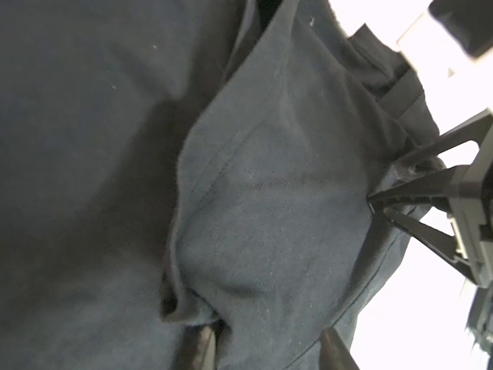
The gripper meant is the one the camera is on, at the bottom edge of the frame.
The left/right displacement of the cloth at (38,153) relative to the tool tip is 8.6 cm left.
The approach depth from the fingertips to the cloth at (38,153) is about 4.5 cm.
